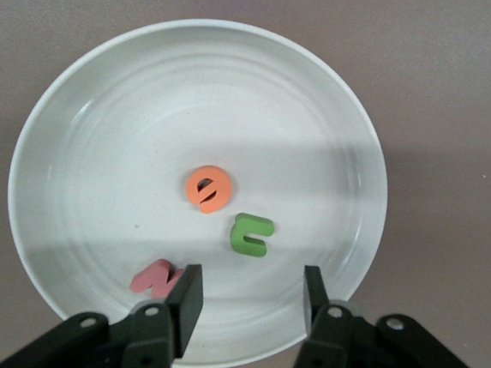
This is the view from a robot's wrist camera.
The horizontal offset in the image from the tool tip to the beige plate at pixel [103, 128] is 3 in to the left.
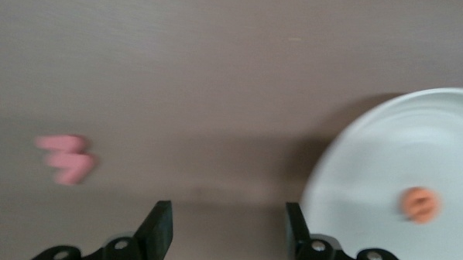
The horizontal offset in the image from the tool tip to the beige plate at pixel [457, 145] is 7 in to the right.
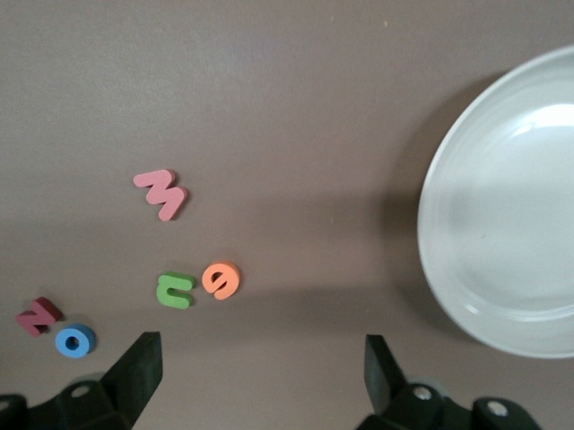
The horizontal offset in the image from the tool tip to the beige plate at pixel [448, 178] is 5 in to the right.
